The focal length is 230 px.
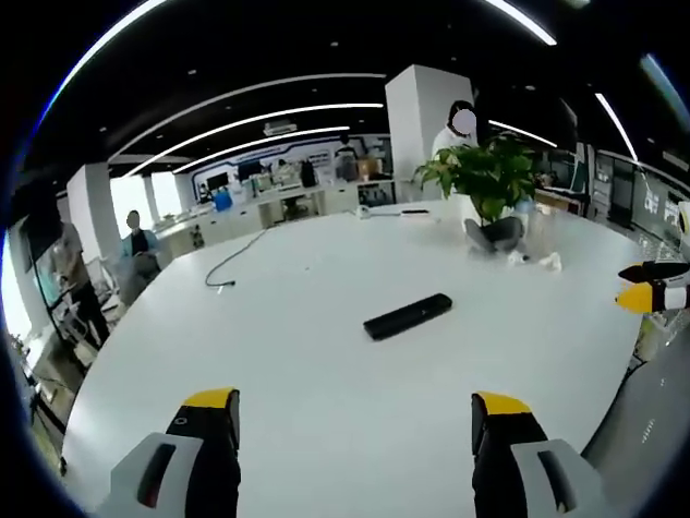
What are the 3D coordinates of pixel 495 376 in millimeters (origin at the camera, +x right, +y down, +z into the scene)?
(181, 139, 207)

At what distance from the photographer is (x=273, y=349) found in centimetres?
32.0

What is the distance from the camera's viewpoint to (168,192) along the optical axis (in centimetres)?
433.4

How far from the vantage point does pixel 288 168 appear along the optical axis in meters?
4.192

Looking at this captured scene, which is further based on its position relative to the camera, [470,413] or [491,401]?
[470,413]

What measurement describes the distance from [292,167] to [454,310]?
4.437 m

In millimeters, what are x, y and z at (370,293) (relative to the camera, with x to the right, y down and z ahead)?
(47, 65, 426)

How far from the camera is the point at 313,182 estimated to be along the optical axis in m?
3.424

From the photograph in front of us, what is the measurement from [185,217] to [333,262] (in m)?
4.665

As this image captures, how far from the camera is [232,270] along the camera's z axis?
2.138 feet

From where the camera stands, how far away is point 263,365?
290mm

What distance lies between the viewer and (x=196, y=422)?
0.194 ft

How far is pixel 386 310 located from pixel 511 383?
9.08 inches

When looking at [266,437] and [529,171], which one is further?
[529,171]

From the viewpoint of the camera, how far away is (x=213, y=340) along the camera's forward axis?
13.89 inches

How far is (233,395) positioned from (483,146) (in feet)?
2.404

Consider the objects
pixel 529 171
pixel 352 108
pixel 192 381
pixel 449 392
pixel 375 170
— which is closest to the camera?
pixel 449 392

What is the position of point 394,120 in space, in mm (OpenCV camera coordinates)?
(766, -2307, 3254)

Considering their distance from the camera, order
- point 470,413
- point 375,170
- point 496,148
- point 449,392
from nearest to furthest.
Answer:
point 470,413
point 449,392
point 496,148
point 375,170

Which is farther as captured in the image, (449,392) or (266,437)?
(449,392)

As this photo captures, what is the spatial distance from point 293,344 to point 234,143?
6.478 metres

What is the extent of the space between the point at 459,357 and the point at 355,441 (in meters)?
0.167

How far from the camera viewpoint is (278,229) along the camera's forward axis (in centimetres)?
102.8
